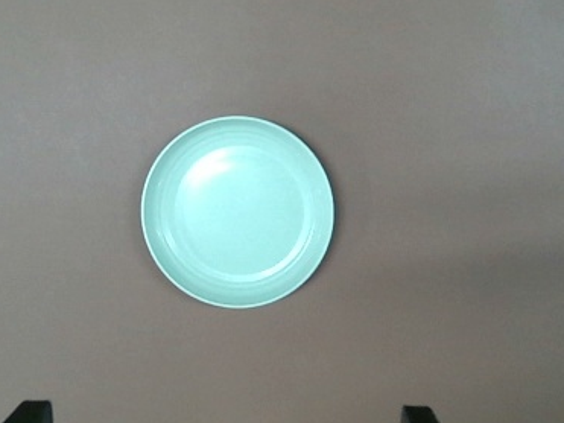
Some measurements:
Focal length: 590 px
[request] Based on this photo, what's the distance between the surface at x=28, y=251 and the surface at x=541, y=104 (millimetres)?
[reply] roughly 572 millimetres
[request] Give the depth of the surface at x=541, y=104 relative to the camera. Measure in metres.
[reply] roughly 0.620 metres
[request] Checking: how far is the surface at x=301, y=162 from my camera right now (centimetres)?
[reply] roughly 61.2 centimetres
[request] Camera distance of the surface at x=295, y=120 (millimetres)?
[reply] roughly 623 millimetres
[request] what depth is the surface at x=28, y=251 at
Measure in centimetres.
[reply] roughly 63.9 centimetres
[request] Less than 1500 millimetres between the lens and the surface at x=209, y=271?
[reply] yes
